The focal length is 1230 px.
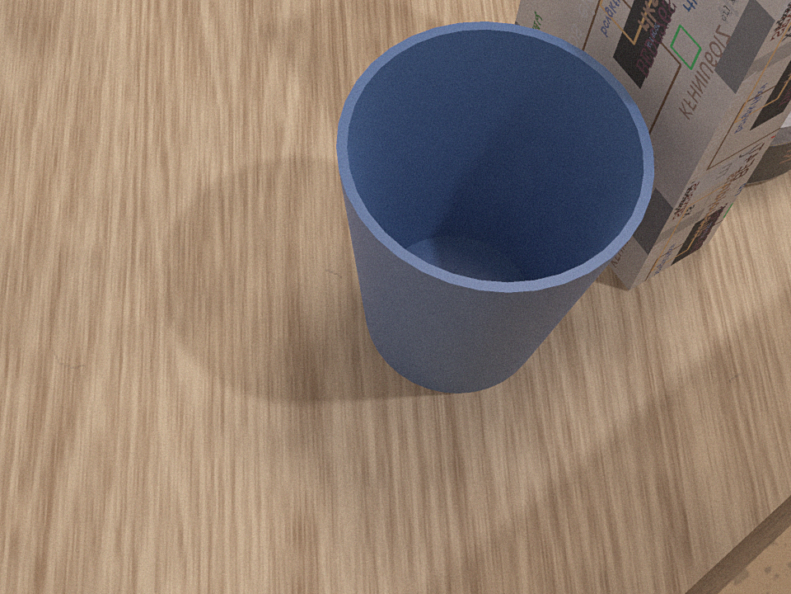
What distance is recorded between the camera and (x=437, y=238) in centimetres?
44.6

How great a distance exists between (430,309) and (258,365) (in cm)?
9.5

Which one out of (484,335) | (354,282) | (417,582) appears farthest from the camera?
(354,282)

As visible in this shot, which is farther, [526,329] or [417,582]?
[417,582]

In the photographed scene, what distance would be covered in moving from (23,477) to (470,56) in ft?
0.644

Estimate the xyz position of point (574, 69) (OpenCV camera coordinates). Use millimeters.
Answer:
(53, -67, 365)

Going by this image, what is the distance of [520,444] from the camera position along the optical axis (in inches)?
16.44

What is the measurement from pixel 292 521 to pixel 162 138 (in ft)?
0.510

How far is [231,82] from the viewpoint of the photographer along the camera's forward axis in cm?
47.5

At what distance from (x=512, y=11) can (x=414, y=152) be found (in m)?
0.128

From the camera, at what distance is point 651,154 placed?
34.8 centimetres

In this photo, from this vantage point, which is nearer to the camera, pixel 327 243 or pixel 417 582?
pixel 417 582

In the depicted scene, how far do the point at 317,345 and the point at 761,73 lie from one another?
0.175 meters

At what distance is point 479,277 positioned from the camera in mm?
440

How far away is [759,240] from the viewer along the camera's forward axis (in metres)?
0.461

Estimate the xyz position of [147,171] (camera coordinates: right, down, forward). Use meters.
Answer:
(-0.091, -0.046, 0.454)

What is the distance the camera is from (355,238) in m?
0.356

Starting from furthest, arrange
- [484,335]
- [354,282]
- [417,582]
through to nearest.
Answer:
[354,282]
[417,582]
[484,335]

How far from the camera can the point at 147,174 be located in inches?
17.86

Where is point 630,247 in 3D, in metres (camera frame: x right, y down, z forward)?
(0.082, -0.017, 0.430)

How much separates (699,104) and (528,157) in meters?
0.066

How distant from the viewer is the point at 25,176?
0.449m

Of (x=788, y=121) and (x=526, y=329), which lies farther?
(x=788, y=121)
